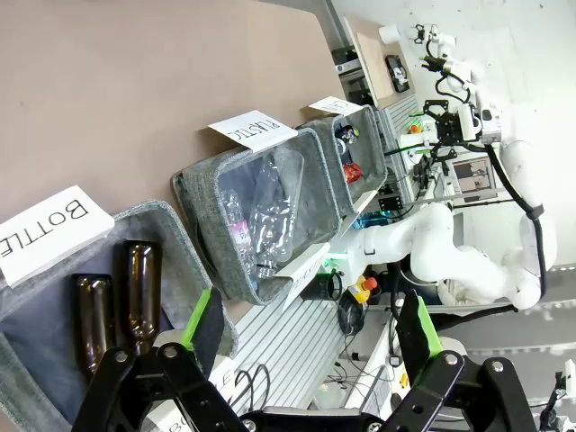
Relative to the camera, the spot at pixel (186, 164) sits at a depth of 49 cm.
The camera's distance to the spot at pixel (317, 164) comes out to 63 cm.
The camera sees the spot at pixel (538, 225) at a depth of 58 cm.
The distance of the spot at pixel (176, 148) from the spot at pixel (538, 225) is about 75 cm.
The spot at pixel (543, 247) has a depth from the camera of 59 cm.
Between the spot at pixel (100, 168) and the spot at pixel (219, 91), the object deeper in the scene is the spot at pixel (219, 91).
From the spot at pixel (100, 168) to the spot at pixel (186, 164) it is 15 cm.
